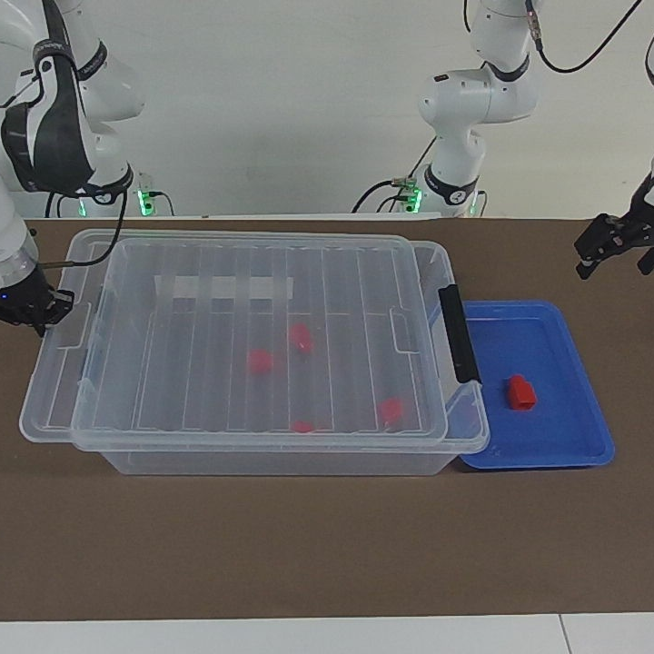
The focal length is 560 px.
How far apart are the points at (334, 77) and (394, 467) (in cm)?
120.5
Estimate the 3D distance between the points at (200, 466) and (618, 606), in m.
0.65
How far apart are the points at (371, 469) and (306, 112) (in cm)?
122.2
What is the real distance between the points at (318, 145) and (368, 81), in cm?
26.5
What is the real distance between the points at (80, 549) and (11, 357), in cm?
38.9
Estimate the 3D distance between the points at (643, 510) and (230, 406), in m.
0.68
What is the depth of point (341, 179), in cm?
194.9
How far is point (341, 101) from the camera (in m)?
1.70
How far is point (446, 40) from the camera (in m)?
1.56
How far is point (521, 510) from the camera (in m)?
0.88
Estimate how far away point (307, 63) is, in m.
1.61
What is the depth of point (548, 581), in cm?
81.7
